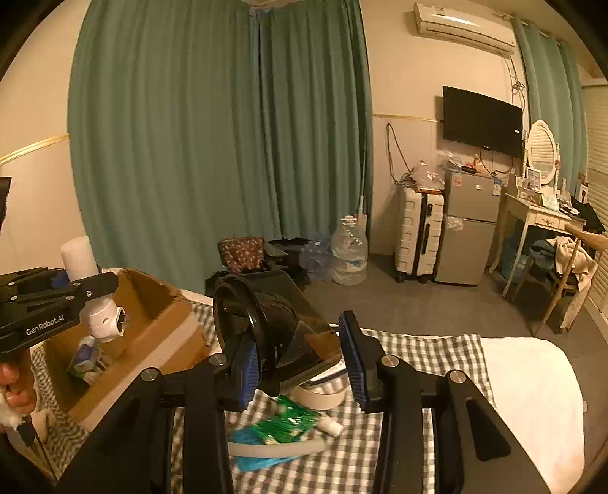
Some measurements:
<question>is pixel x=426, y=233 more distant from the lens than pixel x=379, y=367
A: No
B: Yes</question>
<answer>B</answer>
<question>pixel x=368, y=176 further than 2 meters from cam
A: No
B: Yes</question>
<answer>A</answer>
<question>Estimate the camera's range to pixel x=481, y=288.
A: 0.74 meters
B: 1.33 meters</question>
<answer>B</answer>
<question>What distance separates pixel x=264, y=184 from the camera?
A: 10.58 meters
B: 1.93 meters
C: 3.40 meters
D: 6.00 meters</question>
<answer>B</answer>
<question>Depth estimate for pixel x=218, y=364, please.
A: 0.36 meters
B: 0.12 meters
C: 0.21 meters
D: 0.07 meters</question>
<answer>D</answer>
